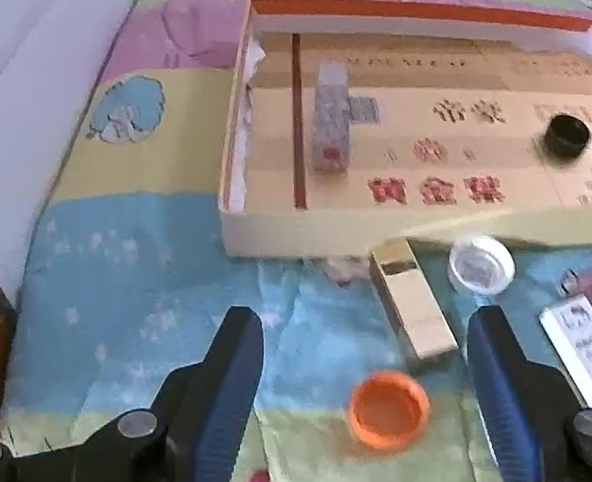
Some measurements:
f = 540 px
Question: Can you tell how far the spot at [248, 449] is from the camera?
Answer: 0.198 m.

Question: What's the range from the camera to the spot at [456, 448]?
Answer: 0.197 m.

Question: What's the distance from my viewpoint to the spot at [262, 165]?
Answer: 0.303 m.

